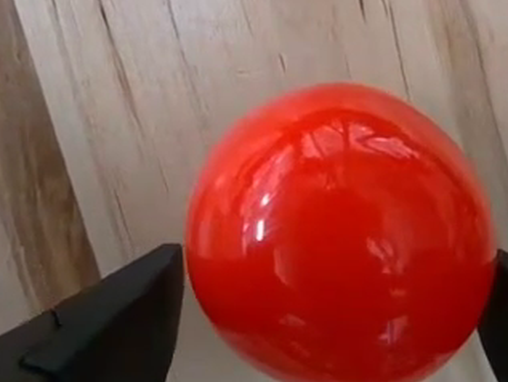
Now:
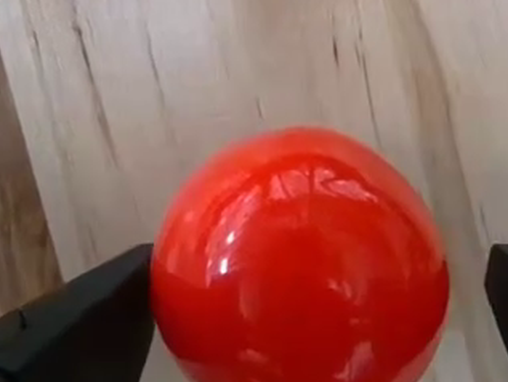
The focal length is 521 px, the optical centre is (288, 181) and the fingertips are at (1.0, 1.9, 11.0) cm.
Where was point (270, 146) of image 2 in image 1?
[300, 103]
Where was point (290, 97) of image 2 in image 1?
[315, 50]
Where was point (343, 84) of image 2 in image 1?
[370, 35]
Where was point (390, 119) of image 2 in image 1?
[420, 71]
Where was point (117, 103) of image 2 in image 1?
[138, 64]
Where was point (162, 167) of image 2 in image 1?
[186, 127]
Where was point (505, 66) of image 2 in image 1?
out of view
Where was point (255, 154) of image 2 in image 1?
[286, 112]
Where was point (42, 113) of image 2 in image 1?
[63, 76]
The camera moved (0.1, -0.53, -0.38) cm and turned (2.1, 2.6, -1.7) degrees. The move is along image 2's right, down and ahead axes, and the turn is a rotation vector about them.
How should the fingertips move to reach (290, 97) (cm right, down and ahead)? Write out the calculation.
Same point in image 1: (315, 50)
Lens distortion: small
With the camera's turn undone = (315, 50) rotated by (-2.1, -2.6, 1.7) degrees = (295, 71)
Disparity in y = 71 - 97 = -26 px
Pixels from centre = 71 - 181 = -110 px
Depth = (focal length · move down - pixels from centre · move ahead) / disparity = (521 · (-0.53) - (-110) · (-0.38)) / (-26) = (-276.13 - 41.8) / (-26) = -317.93 / (-26) = 12.2 cm
Right of the camera = (x - centre x) · depth / focal length = (290 - 288) · 12.2 / 521 = 0.0 cm
Down from the camera = (y - centre y) · depth / focal length = (97 - 181) · 12.2 / 521 = -2.0 cm
From the fingertips = (right, down, depth) - fingertips = (0.0, -2.0, 12.2) - (1.0, 1.9, 11.0) = (-1.0, -3.9, 1.2) cm
Between the fingers? no
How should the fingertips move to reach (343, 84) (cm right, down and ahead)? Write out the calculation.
Same point in image 1: (370, 35)
Lens distortion: small
With the camera's turn undone = (370, 35) rotated by (-2.1, -2.6, 1.7) degrees = (349, 58)
Disparity in y = 58 - 84 = -26 px
Pixels from centre = 58 - 181 = -123 px
Depth = (focal length · move down - pixels from centre · move ahead) / disparity = (521 · (-0.53) - (-123) · (-0.38)) / (-26) = (-276.13 - 46.74) / (-26) = -322.87 / (-26) = 12.4 cm
Right of the camera = (x - centre x) · depth / focal length = (343 - 288) · 12.4 / 521 = 1.3 cm
Down from the camera = (y - centre y) · depth / focal length = (84 - 181) · 12.4 / 521 = -2.3 cm
From the fingertips = (right, down, depth) - fingertips = (1.3, -2.3, 12.4) - (1.0, 1.9, 11.0) = (0.3, -4.2, 1.4) cm
Between the fingers? no
